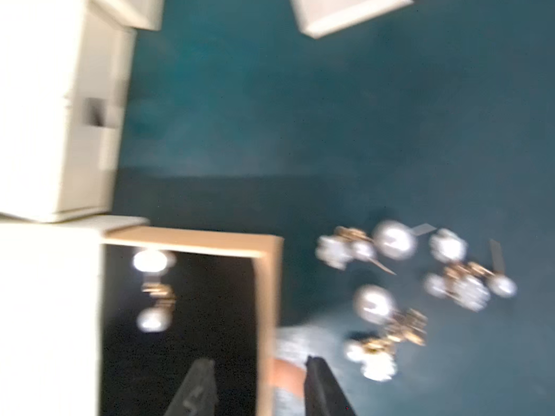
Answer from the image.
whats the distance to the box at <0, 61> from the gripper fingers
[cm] 13.7
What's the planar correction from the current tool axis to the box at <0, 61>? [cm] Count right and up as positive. (-9.3, 6.6)
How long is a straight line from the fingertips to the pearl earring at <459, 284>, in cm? 10.0
